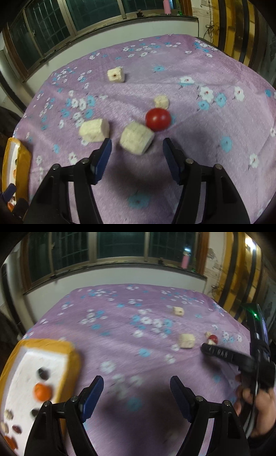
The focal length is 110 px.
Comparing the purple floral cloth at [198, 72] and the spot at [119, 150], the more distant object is the purple floral cloth at [198, 72].
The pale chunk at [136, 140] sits 10.0 centimeters from the camera.
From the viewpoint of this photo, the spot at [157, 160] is 10.6 centimeters away.
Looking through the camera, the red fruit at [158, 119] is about 11.3 centimeters away.
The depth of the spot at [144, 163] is 10.7 centimeters.
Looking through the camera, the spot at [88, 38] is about 80.0 centimeters away.
